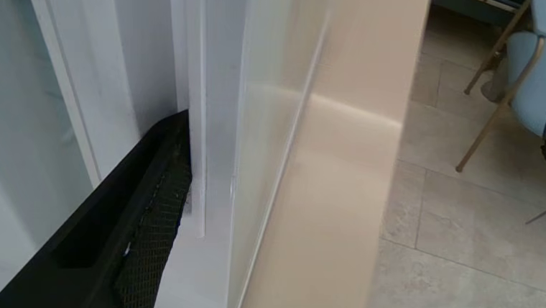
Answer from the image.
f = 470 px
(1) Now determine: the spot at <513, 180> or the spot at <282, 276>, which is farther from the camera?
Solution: spot at <513, 180>
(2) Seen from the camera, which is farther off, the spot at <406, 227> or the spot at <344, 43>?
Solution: spot at <406, 227>
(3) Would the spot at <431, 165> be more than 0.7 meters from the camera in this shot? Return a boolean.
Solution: true
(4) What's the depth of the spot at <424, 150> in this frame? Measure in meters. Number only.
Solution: 1.68
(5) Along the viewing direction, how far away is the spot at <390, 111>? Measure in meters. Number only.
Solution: 0.46
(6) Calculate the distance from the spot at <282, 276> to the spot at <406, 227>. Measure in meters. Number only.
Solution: 1.20
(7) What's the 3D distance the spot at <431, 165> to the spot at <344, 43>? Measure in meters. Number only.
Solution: 1.23
